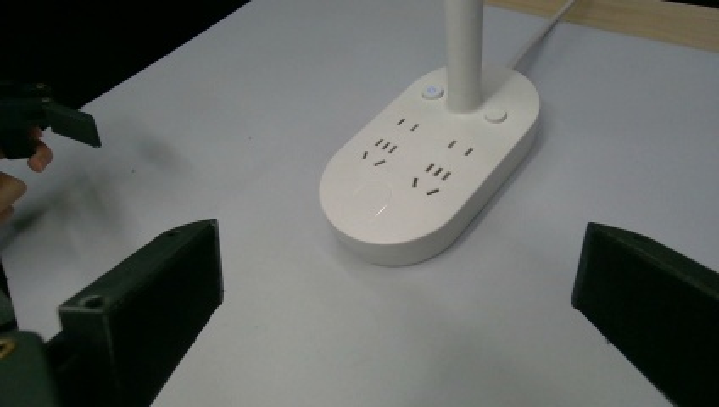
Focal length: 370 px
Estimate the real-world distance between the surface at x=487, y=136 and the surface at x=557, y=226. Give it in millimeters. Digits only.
70
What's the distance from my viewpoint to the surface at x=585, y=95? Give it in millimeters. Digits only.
278
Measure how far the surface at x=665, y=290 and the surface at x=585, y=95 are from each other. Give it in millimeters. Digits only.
257
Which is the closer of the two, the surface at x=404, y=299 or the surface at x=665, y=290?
surface at x=665, y=290
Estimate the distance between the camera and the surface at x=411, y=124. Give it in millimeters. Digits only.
259
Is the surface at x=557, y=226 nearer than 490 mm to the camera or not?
Yep.
